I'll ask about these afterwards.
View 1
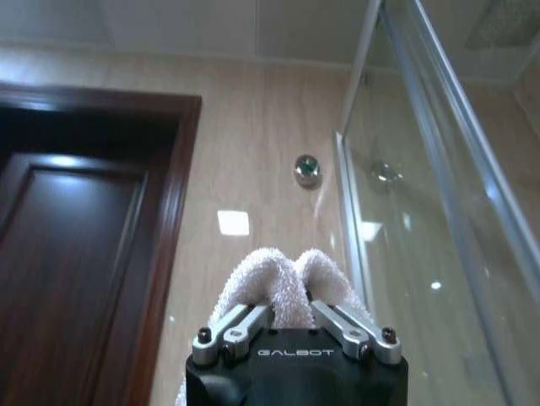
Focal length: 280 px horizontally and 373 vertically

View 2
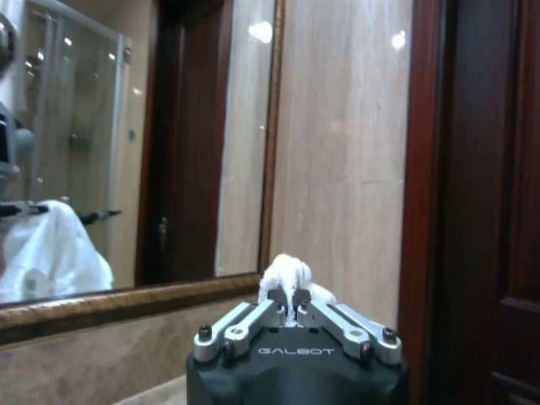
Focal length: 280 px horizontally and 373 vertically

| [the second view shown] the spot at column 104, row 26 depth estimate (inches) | 78 |
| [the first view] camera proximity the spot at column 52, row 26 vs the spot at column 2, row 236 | spot at column 2, row 236 |
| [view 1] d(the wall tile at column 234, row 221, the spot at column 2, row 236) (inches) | 30 |
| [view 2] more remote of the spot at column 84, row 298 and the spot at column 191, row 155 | spot at column 191, row 155 |
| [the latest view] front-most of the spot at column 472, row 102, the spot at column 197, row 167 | spot at column 472, row 102 |
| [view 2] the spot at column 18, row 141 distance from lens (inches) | 42 |
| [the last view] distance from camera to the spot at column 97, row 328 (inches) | 21 |
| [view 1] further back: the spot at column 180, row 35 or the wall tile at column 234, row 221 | spot at column 180, row 35 |
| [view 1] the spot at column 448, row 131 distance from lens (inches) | 18 |
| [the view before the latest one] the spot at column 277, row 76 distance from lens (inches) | 46 |
